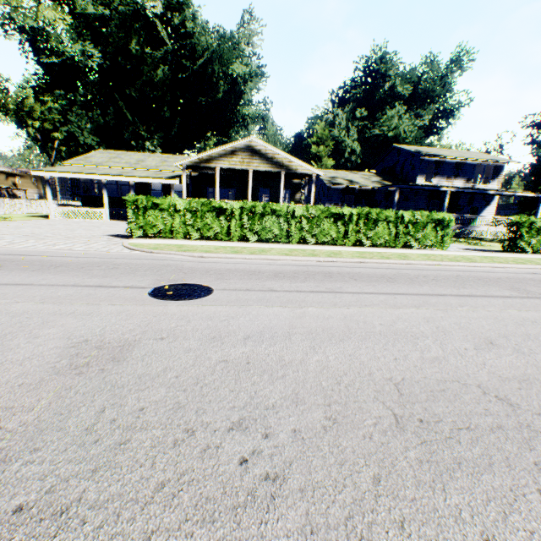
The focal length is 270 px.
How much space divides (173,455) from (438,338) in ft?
11.1

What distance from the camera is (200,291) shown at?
199 inches

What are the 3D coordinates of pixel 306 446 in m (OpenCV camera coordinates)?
(0.24, 1.18, 1.81)

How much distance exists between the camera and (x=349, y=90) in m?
52.6

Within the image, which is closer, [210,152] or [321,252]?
[321,252]

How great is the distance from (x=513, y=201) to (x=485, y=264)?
262 ft

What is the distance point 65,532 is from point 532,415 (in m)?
3.26

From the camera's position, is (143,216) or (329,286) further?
(143,216)

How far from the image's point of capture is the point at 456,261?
382 inches

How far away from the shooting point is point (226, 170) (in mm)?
21906

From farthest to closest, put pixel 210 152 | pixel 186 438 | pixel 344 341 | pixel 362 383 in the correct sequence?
pixel 210 152 → pixel 344 341 → pixel 362 383 → pixel 186 438

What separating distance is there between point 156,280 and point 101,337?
2.59 meters

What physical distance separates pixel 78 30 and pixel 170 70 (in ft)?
39.4

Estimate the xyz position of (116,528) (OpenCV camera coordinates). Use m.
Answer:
(-0.74, 1.24, 1.30)

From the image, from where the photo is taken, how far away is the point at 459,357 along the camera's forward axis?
3111mm

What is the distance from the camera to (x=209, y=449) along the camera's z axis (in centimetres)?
175

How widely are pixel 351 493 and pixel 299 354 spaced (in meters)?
1.50

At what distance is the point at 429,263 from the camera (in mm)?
9305

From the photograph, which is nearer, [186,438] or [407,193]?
[186,438]

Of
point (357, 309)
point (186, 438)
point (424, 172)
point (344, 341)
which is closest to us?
point (186, 438)

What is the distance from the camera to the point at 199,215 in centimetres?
1155

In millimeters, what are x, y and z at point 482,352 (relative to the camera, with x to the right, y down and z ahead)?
(2552, 983, 3260)

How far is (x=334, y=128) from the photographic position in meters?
47.6
